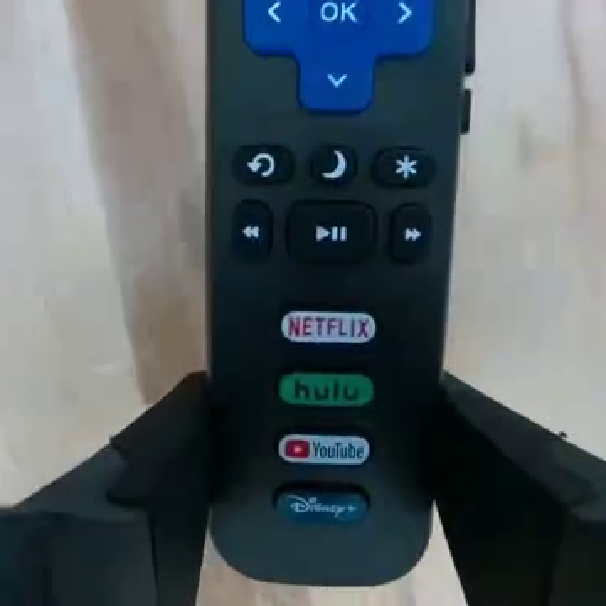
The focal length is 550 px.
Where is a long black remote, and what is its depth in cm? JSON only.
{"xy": [340, 98], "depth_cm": 8.1}
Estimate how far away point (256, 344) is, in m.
0.088
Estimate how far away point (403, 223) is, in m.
0.083
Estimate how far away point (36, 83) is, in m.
0.130
